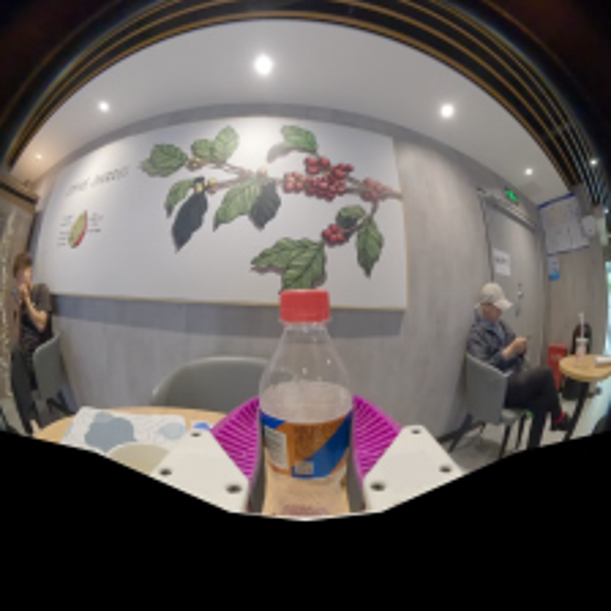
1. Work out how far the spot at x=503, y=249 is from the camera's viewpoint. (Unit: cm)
It's 157.3 cm away.
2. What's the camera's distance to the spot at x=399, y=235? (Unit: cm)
I'd say 130.6 cm.
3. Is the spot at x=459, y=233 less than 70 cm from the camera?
no
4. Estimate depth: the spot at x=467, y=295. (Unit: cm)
Depth: 144.6 cm.
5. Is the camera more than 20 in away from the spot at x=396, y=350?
yes
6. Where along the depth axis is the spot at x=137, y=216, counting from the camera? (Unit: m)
Close to 1.071 m.
